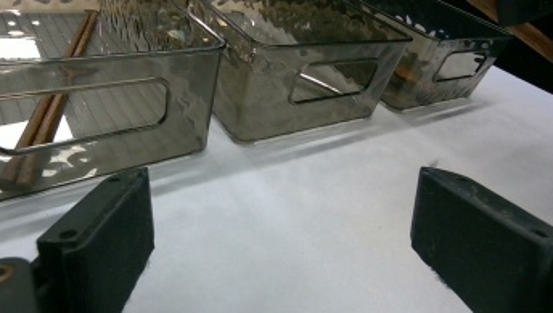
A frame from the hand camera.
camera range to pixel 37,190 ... 17.3 centimetres.
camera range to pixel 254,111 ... 23.8 centimetres.
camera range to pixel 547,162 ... 34.7 centimetres.
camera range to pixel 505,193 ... 28.9 centimetres.
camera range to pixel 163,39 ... 25.3 centimetres.
